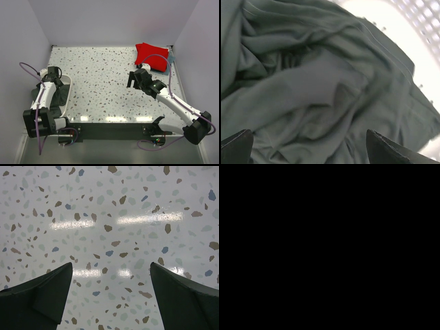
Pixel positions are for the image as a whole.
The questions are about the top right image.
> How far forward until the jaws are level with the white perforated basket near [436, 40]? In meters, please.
0.084 meters.
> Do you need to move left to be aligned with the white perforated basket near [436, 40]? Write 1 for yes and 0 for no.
0
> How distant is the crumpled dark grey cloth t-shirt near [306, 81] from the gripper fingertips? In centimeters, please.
5.5 centimeters.
